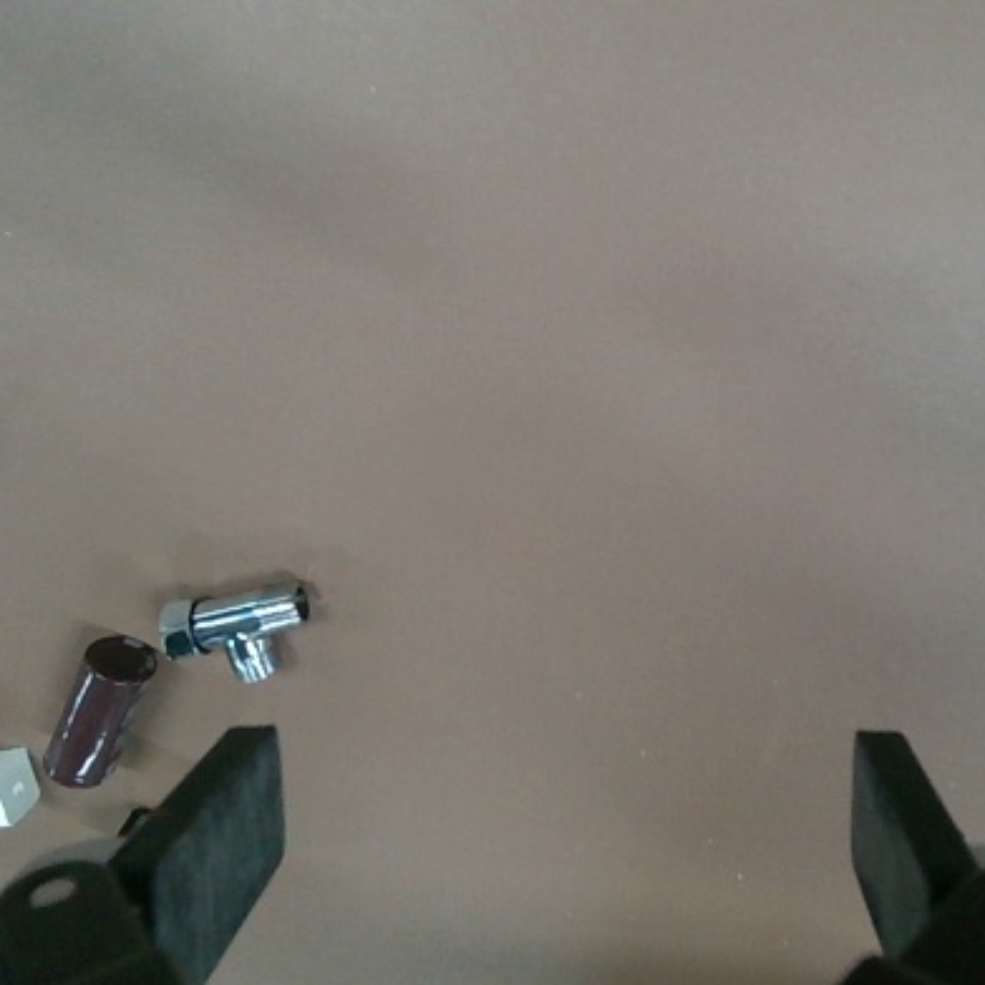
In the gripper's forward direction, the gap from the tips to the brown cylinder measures 24.0 cm.
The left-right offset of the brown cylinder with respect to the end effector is 21.4 cm left.
